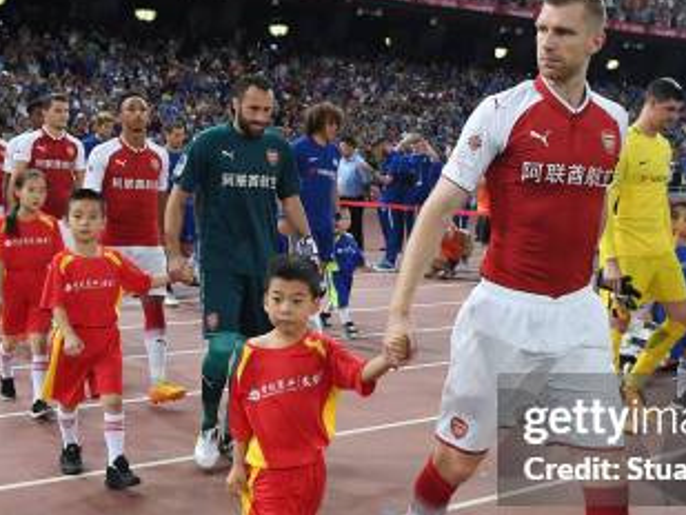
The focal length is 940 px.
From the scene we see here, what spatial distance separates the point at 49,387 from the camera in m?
5.47

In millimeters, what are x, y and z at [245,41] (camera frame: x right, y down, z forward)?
(-3821, -8494, 37439)

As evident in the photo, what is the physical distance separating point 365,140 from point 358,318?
2150 cm

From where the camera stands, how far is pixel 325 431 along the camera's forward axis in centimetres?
359

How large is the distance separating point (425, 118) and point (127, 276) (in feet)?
101

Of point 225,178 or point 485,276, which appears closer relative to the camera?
point 485,276

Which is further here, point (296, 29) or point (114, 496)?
point (296, 29)

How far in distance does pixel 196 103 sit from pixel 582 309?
2907cm

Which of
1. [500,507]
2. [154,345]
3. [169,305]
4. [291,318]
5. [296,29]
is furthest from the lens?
[296,29]

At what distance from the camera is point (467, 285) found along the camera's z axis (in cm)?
1405

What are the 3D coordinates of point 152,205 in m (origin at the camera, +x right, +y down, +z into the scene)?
(-1.46, -0.40, 7.30)

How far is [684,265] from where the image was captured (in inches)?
287

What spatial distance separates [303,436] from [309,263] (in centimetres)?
65

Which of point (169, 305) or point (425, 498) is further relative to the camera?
point (169, 305)

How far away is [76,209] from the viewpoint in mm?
5470

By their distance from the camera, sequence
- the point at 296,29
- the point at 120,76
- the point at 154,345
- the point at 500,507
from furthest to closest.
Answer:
1. the point at 296,29
2. the point at 120,76
3. the point at 154,345
4. the point at 500,507

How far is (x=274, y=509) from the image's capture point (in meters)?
3.49

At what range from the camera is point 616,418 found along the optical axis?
10.9 ft

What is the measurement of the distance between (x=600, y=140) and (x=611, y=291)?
2.80 meters

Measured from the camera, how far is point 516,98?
11.1 ft

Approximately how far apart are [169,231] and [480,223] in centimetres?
1520

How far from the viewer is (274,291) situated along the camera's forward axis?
3519mm

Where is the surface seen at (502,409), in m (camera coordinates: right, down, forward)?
(0.58, 0.56, 3.41)
